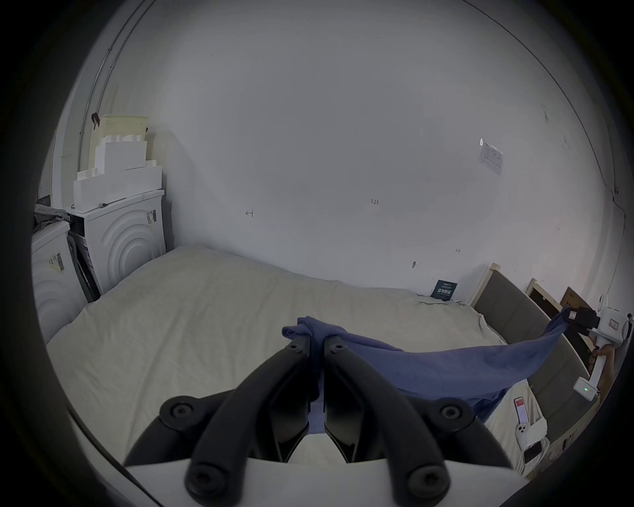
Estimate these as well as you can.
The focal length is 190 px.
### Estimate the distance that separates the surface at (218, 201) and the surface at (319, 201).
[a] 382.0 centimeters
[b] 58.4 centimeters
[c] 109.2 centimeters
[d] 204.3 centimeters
b

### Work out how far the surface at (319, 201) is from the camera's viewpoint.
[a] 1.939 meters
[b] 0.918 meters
b

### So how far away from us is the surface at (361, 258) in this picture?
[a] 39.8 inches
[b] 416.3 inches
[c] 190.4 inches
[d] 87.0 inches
a

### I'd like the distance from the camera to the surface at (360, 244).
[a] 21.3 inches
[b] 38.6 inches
b

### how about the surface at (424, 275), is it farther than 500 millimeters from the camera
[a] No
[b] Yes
b

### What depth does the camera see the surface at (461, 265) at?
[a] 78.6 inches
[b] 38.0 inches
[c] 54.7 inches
b

